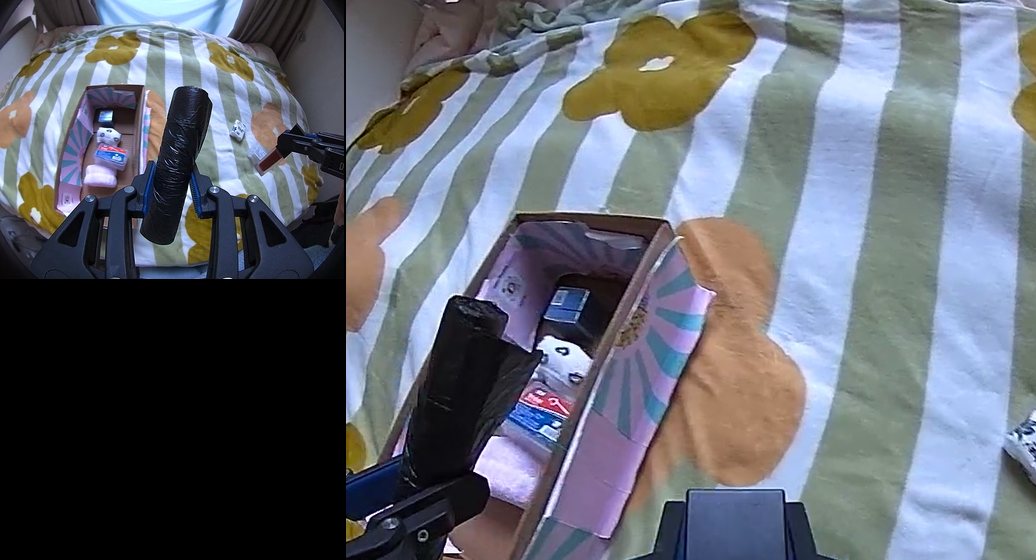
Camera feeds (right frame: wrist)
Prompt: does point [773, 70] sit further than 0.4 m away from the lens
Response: yes

